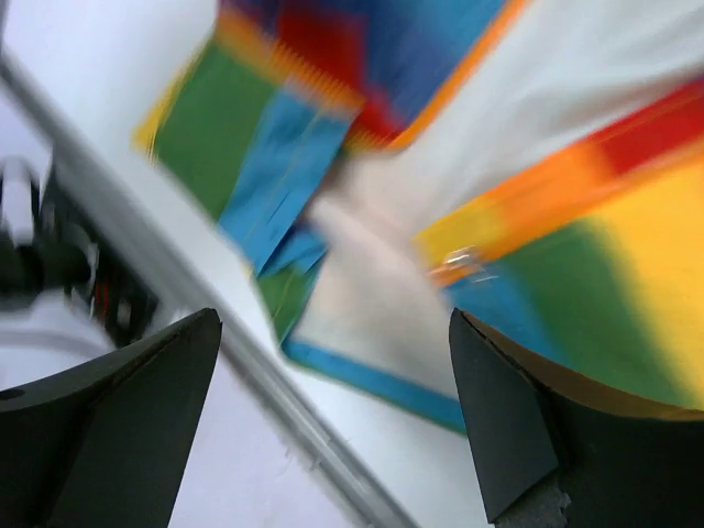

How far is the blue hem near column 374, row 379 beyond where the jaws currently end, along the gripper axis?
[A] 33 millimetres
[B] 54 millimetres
B
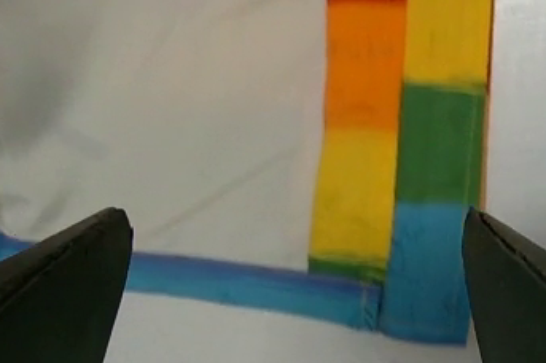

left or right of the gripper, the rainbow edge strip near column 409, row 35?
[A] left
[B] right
B
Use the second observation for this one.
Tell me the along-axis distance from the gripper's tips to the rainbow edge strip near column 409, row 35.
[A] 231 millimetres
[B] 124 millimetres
B
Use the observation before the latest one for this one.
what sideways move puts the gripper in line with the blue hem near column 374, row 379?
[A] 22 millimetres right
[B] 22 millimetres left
A
